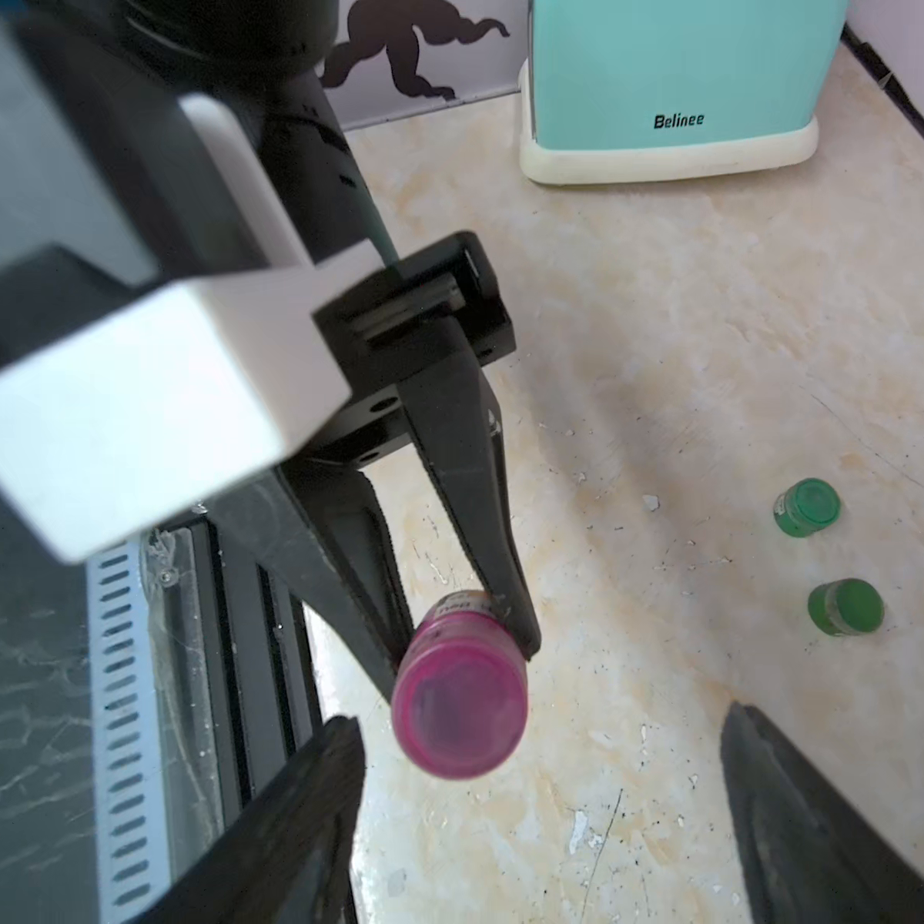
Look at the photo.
To crop away whatever lies beyond the green jar at 807,508, on the side opposite the magenta paint jar at 463,668, which edge of the image would you trim, left or right?
A. left
B. right
B.
Which direction, left or right from the camera's perspective, does the magenta paint jar at 463,668 travel if someone pushes it directly toward the green jar at 807,508?
A. right
B. left
A.
Which would a lidar pulse from the camera bounce back from later: the magenta paint jar at 463,668 or the green jar at 807,508?
A. the green jar
B. the magenta paint jar
A.
After exchanging the positions of the magenta paint jar at 463,668 and the green jar at 807,508, would the camera see the green jar at 807,508 as the more distant of the two?
A. no
B. yes
A.
